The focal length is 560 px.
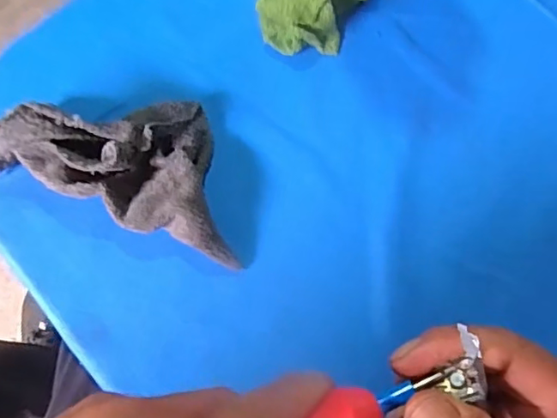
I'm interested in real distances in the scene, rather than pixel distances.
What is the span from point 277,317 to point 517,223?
0.155 m

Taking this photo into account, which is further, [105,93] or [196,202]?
[105,93]

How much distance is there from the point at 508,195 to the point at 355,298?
0.373ft

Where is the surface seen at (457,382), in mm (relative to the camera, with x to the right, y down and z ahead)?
(70, 67, 217)

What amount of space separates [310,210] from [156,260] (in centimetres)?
9.9

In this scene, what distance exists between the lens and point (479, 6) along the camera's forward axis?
383 millimetres

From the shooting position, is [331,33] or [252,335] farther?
[331,33]

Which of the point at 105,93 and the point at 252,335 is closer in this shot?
the point at 252,335

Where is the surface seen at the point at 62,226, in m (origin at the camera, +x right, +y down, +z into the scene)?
(-0.135, 0.010, 0.361)

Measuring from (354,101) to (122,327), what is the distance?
0.661ft

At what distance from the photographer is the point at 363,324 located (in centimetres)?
32.5

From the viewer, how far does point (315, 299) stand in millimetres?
334

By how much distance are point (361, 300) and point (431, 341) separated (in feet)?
0.352

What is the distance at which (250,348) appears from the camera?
0.331 meters

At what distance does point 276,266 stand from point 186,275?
5.5 centimetres

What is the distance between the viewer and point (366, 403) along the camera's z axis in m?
0.214

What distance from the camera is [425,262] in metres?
0.333

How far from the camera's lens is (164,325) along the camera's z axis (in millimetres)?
336

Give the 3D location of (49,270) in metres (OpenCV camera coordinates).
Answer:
(-0.140, 0.037, 0.353)

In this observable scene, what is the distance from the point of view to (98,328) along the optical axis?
1.115ft

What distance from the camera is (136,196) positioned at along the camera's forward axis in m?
0.343
